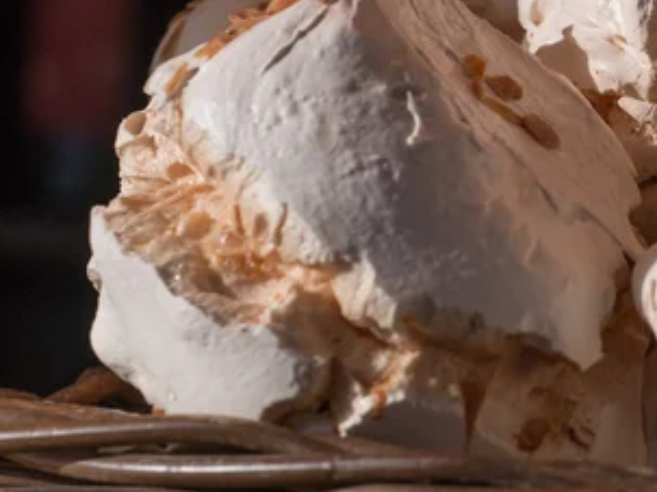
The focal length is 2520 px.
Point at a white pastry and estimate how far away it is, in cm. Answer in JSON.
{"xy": [369, 217], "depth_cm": 47.3}
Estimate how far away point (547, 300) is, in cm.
47.8
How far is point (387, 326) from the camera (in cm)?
46.9
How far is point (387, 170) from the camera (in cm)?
47.6
